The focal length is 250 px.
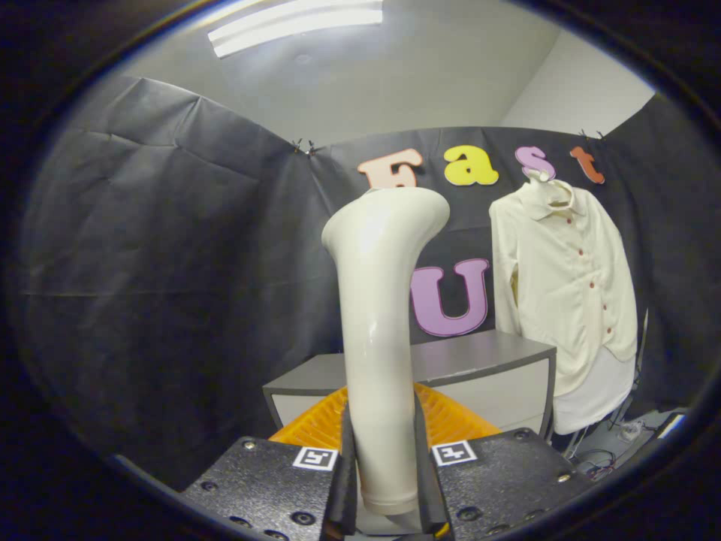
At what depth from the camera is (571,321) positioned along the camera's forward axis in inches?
15.62

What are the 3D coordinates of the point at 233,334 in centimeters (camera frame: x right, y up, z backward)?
(-31.5, -17.4, -52.6)

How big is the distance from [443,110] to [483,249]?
2.17 meters

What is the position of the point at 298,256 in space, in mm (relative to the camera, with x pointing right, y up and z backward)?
(-196, 51, -761)

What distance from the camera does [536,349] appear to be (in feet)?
1.06

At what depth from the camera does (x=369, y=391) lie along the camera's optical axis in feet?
0.34

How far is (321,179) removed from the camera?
39.34 inches

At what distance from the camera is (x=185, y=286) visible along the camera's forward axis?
17.58 inches

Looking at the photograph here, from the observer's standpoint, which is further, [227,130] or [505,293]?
[227,130]

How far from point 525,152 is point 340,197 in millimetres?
919

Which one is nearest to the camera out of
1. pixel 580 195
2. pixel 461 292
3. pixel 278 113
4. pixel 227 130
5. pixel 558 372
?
pixel 558 372

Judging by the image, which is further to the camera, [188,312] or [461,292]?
[461,292]

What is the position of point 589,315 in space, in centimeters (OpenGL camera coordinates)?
(54.1, -11.9, -38.5)

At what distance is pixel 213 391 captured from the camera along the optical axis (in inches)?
16.85

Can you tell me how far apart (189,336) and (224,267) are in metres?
0.22

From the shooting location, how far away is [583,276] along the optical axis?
41.3 centimetres

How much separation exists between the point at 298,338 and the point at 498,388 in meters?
0.53

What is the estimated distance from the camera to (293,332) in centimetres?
65.3

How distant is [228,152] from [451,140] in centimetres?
92.8

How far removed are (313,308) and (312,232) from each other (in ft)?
1.00

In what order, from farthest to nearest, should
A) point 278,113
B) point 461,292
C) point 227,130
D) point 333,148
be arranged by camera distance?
1. point 278,113
2. point 333,148
3. point 461,292
4. point 227,130

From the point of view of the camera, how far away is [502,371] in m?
0.31

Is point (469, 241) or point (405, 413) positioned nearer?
point (405, 413)
